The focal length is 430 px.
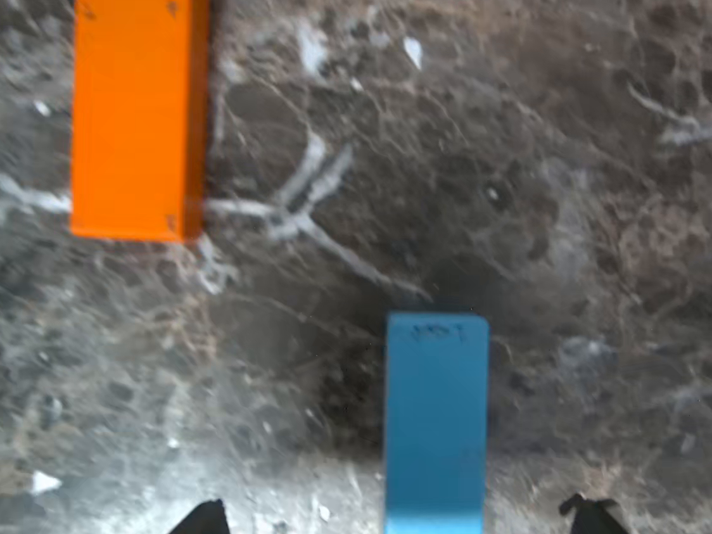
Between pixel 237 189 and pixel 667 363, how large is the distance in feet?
0.478

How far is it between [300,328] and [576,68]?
0.378 feet

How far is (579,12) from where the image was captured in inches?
5.15

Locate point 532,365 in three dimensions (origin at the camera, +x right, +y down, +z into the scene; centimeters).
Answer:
(5.7, 2.9, 13.1)

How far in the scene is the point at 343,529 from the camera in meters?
0.131

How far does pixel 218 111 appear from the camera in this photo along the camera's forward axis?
13.2 centimetres

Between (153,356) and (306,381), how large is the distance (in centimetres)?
4.6

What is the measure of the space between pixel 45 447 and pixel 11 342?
3.0 centimetres

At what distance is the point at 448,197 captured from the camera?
13.1 cm

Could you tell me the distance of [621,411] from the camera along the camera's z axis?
130 mm

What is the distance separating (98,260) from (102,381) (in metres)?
0.034

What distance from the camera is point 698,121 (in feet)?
0.427

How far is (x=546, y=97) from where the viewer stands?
0.131 m

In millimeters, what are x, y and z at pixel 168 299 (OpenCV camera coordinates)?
(-55, 9, 132)

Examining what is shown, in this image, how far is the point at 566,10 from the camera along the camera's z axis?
0.131 metres

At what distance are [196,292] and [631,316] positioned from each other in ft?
0.449

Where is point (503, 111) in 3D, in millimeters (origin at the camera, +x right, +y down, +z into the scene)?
(46, -45, 131)

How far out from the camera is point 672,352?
130 millimetres
